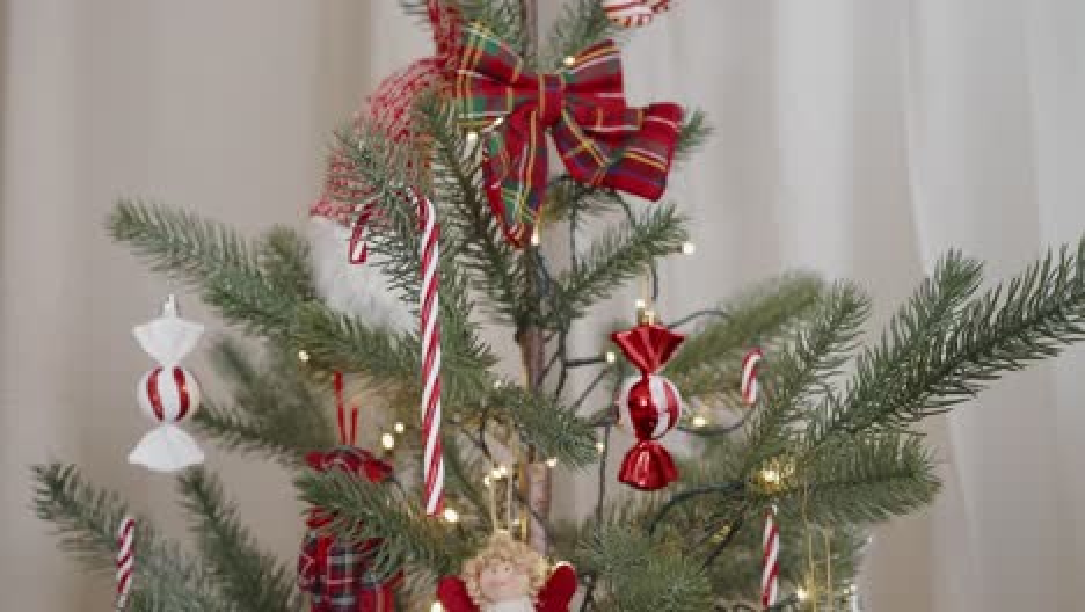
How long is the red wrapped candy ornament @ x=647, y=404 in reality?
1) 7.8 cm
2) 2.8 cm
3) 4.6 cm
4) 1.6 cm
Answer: 1) 7.8 cm
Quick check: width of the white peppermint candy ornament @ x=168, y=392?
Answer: 3.1 cm
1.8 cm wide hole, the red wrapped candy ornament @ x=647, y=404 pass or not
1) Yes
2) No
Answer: 2) No
